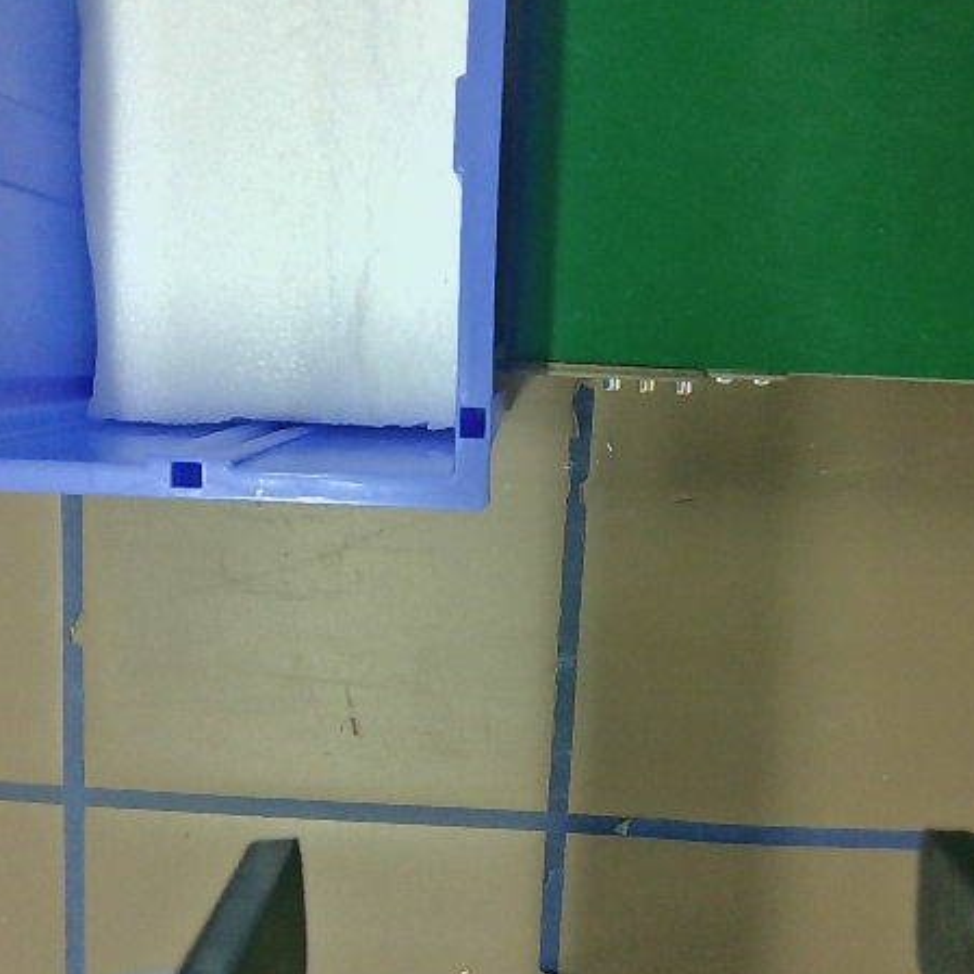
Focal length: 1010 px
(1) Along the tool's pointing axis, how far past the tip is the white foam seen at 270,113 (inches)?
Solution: That'd be 11.1 inches.
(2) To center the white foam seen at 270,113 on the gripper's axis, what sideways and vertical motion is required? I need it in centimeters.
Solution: It's 12.1 centimeters to the left and 18.7 centimeters up in the gripper's frame.
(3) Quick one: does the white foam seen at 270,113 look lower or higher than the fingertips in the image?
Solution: In the image, the white foam seen at 270,113 appears higher than the fingertips.
